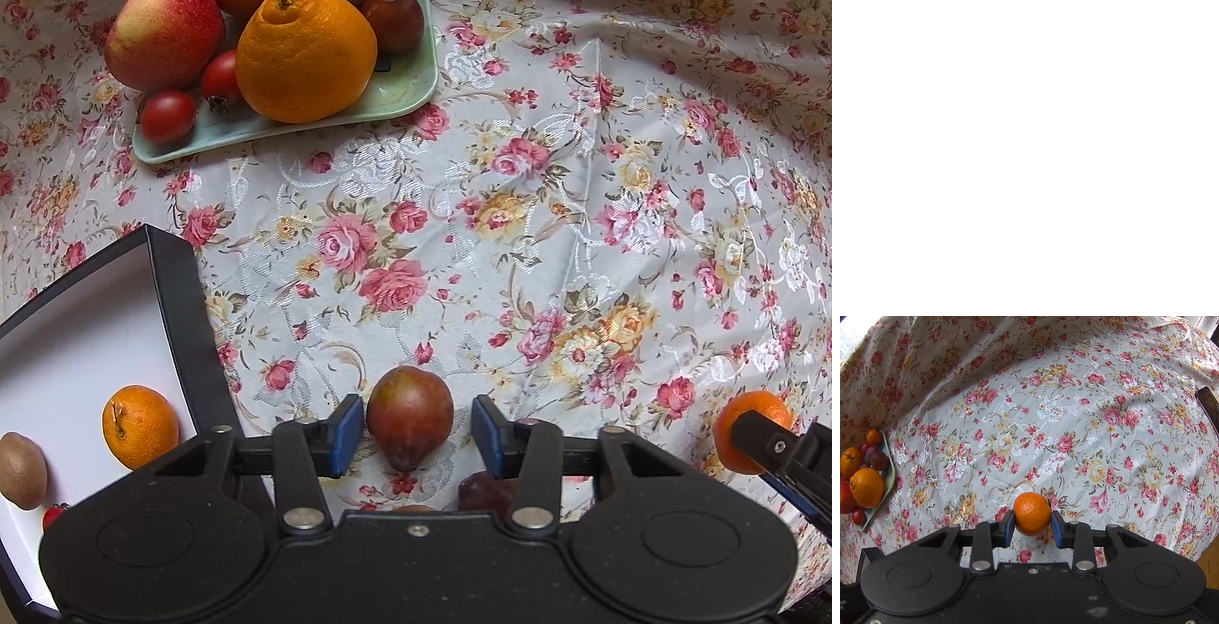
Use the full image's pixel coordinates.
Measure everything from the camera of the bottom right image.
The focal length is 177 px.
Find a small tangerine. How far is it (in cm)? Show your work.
Position in the image: (1032, 514)
Edge pixels: (1029, 492), (1036, 535)
Size in the image = √((1036 − 1029)² + (535 − 492)²) = 44 px
Actual size ≈ 3.5 cm
Depth = focal length × actual size / size in the image = 177 × 3.5 / 44 = 14.1 cm
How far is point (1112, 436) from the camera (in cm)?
21.4
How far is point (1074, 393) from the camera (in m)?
0.235
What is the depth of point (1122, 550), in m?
0.062
